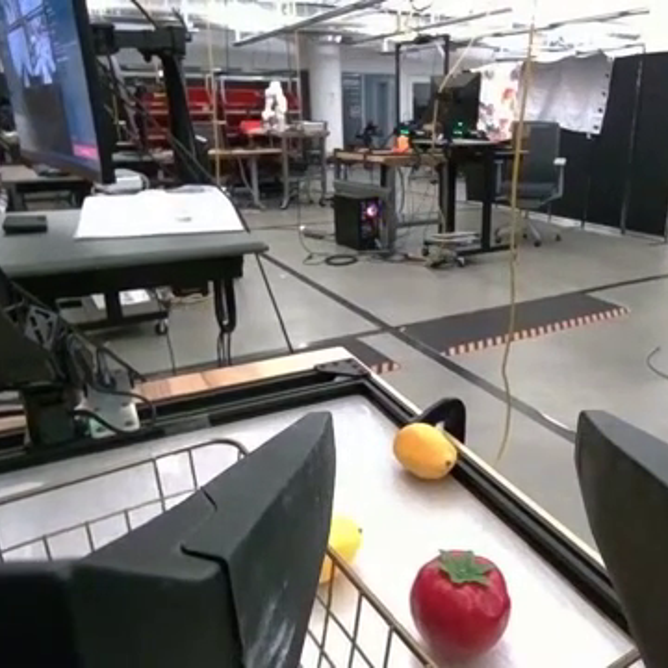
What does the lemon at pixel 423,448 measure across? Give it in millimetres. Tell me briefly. My estimate is 65 mm.
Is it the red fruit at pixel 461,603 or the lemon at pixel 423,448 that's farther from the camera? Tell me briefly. That's the lemon.
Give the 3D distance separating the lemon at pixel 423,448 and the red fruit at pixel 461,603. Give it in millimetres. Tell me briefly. Roughly 229 mm.
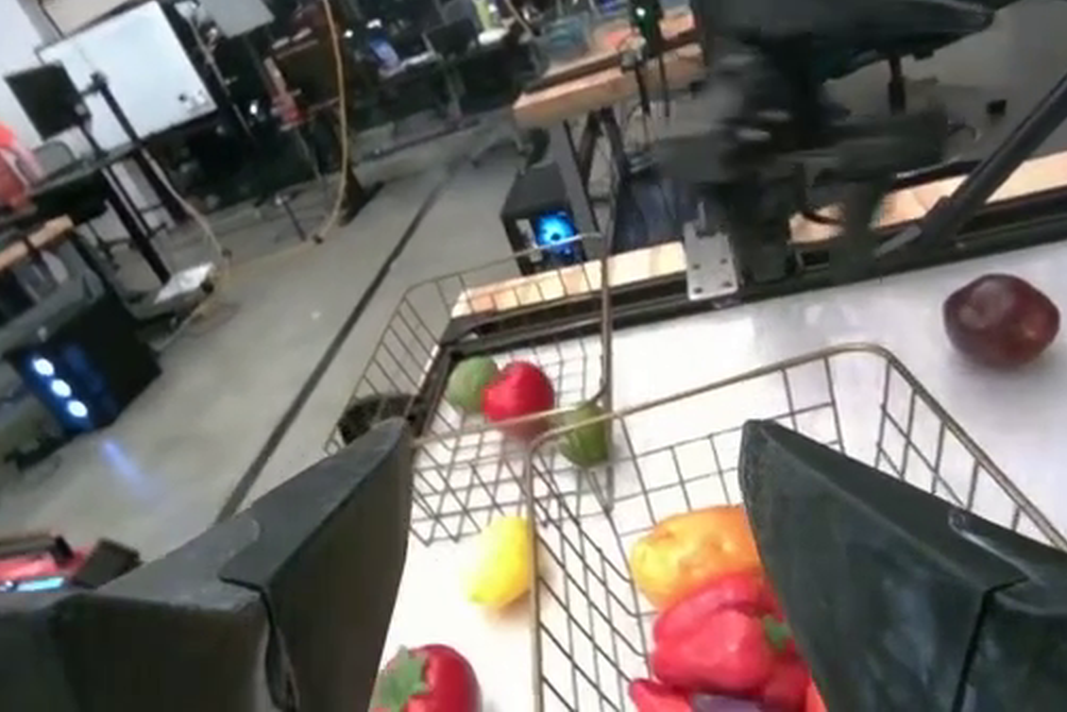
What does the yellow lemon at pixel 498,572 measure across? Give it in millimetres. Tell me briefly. My estimate is 40 mm.
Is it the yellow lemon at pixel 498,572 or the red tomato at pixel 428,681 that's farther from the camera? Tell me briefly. That's the yellow lemon.
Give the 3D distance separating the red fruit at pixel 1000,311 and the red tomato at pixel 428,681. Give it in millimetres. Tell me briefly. Roughly 457 mm.
